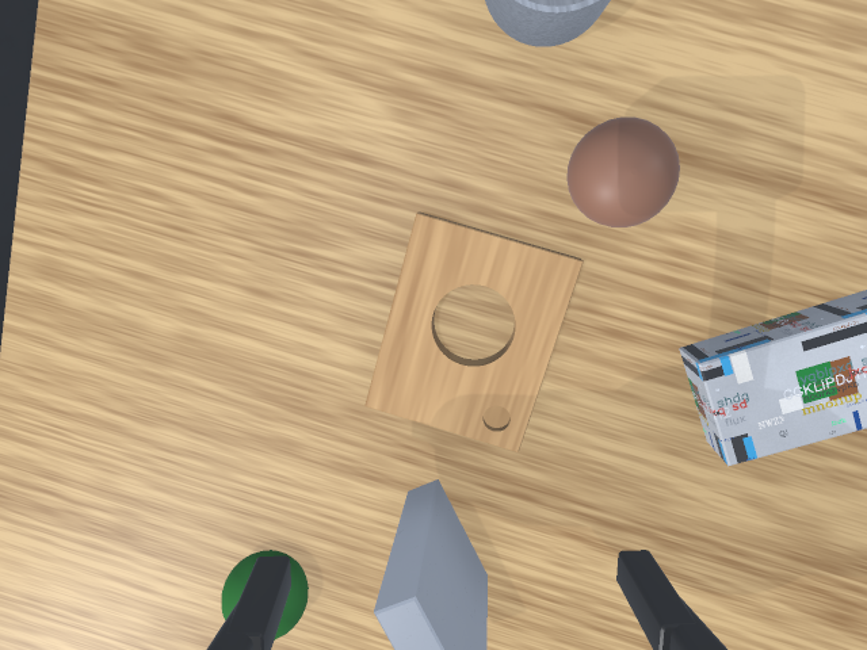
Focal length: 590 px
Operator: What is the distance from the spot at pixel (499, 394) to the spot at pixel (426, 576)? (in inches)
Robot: 3
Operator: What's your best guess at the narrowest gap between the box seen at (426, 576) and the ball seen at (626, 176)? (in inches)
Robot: 5
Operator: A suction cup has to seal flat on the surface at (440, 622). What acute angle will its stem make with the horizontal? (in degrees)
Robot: 0
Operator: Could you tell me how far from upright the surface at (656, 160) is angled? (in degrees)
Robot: 64
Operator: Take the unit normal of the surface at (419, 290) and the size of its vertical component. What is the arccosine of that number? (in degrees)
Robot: 0
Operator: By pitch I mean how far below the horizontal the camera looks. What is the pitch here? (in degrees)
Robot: 76
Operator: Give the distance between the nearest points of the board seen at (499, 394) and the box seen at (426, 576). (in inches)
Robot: 1
